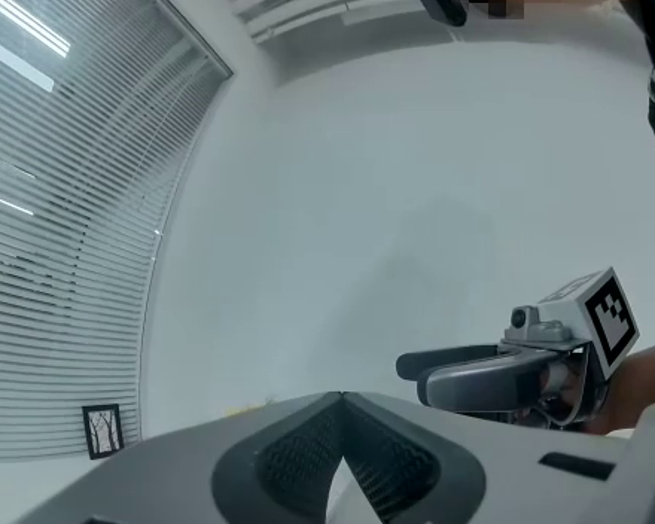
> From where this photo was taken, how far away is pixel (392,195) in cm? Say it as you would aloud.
Seventy centimetres
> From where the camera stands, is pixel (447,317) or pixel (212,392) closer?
Pixel (447,317)
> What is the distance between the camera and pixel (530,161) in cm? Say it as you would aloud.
Fifty-four centimetres
